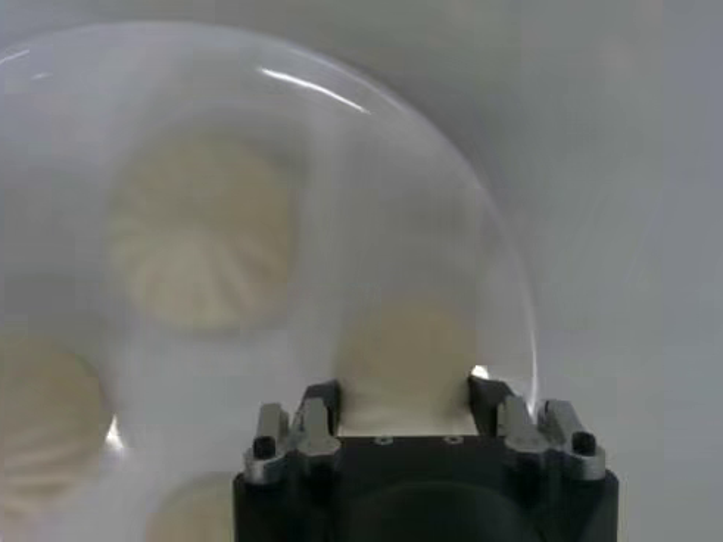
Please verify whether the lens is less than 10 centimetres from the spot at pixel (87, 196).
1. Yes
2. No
2
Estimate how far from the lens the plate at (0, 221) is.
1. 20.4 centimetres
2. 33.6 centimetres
1
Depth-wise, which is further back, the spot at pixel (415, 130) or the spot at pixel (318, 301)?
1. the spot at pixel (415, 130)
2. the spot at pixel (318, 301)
2
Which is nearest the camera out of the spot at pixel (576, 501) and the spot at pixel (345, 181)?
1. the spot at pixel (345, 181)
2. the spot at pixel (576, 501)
2
